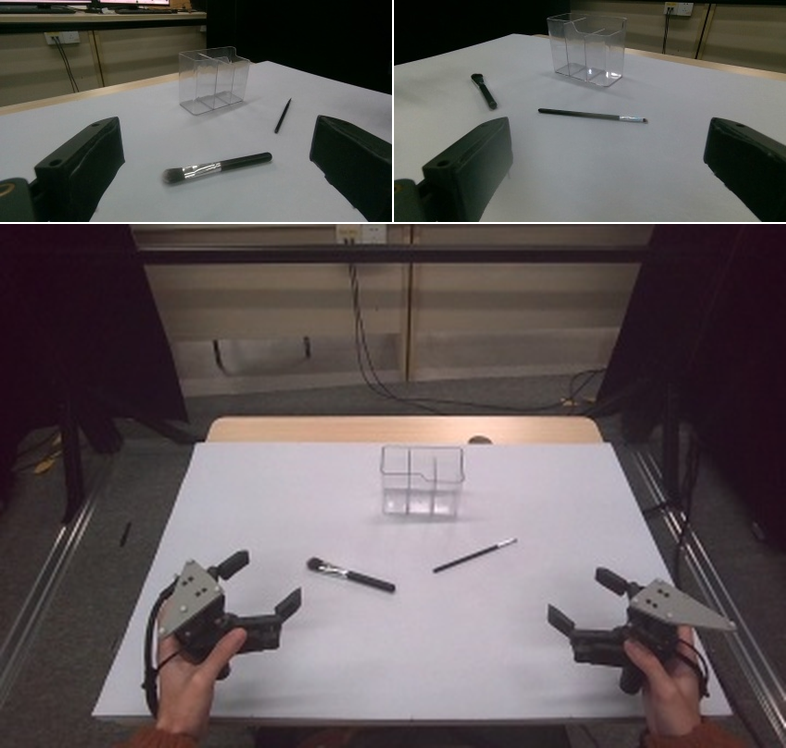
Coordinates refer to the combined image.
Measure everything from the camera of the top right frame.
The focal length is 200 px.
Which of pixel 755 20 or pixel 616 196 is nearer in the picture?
pixel 616 196

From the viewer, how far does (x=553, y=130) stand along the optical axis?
0.829ft

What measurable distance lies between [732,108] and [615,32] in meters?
0.197

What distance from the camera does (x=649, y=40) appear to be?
4.822 feet

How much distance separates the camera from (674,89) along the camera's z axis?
32.5 cm

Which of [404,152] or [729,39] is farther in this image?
[729,39]

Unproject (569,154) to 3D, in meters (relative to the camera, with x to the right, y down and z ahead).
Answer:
(-0.022, 0.048, 0.216)

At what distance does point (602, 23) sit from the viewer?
345 mm

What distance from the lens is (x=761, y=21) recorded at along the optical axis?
1.096 m

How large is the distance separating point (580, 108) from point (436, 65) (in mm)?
396

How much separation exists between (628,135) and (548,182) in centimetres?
10.5

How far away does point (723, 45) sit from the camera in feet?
4.077

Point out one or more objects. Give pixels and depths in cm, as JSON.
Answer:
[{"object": "thin black liner brush", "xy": [593, 115], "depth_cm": 27.0}, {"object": "silver ferrule", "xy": [629, 118], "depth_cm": 26.2}]

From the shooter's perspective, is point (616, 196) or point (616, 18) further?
point (616, 18)

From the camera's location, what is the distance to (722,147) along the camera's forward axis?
78 millimetres

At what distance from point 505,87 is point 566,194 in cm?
24.7

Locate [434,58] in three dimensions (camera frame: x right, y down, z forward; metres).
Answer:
(-0.390, -0.131, 0.503)

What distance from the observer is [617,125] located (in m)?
0.254
